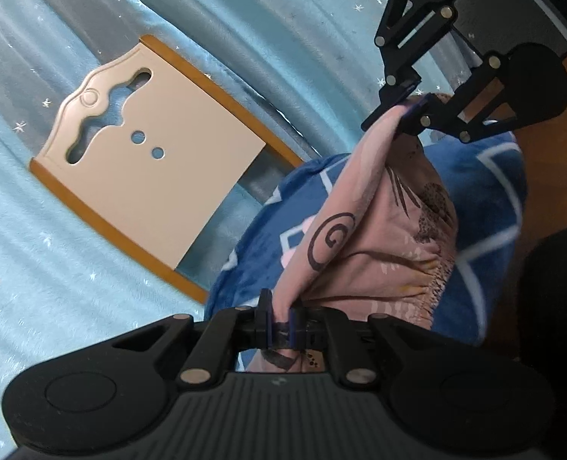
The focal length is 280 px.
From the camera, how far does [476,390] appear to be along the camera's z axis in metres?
0.046

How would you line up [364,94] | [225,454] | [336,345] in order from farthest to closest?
1. [364,94]
2. [336,345]
3. [225,454]

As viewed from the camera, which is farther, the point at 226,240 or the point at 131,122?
the point at 226,240

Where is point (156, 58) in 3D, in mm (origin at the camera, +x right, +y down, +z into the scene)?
(-256, -346, 452)

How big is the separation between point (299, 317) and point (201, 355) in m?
0.049

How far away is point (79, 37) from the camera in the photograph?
1.221 ft

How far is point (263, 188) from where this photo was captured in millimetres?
626

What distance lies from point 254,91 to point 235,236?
0.333 m

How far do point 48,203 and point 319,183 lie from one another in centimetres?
50.7

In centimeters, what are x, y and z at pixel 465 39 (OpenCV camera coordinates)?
(10.6, -11.1, 11.0)

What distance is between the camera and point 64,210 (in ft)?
1.270

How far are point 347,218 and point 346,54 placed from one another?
55.9cm

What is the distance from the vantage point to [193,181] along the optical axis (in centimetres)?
51.7

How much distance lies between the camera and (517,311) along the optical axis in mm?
197

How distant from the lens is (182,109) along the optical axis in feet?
1.615

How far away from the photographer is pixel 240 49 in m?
0.488

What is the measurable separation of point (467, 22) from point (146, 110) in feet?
1.733

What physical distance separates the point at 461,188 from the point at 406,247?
0.205m

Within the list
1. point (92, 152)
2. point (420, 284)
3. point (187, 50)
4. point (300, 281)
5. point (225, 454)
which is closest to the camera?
point (225, 454)

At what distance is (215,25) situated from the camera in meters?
0.447

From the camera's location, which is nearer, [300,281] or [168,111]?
[300,281]

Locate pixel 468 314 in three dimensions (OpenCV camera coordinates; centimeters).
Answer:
(18.0, 8.3, 22.4)

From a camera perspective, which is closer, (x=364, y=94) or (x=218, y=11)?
(x=218, y=11)
